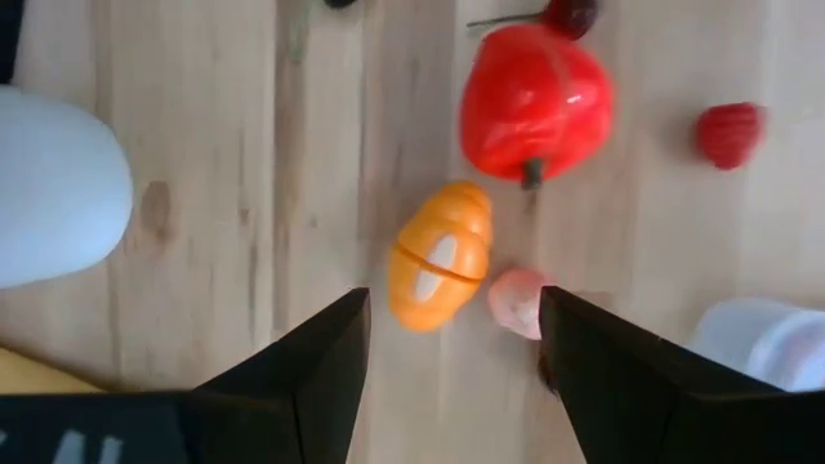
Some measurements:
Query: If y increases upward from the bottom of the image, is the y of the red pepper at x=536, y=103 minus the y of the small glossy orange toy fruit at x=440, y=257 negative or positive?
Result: positive
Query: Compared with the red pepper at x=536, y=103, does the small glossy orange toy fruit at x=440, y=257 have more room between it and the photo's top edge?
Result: yes
